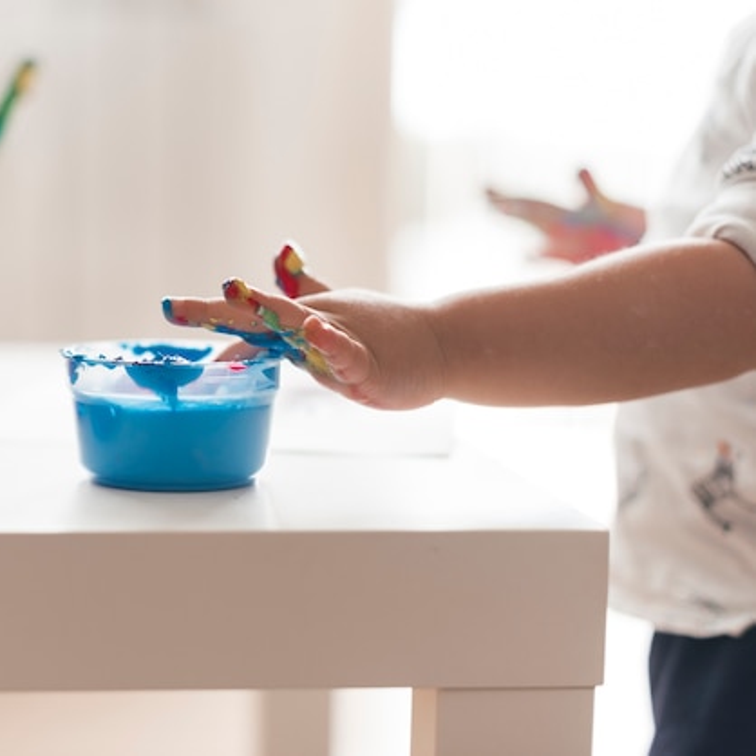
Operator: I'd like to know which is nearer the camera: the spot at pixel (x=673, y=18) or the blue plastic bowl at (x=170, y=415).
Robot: blue plastic bowl at (x=170, y=415)
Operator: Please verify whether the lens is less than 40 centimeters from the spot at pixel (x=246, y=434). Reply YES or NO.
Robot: NO.
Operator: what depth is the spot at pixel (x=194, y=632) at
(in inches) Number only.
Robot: 31.7
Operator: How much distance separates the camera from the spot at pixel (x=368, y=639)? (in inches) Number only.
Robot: 31.8
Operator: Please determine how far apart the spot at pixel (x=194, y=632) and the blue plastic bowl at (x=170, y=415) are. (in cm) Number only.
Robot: 9.9
